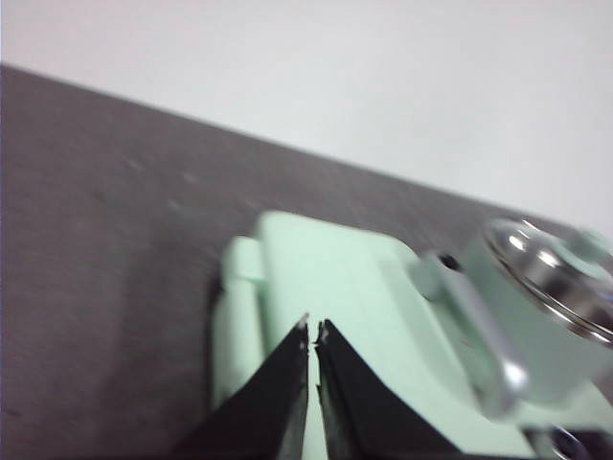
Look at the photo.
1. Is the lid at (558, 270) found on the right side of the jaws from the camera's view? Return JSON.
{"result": true}
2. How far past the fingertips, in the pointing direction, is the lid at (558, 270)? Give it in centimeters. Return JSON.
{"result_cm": 23.0}
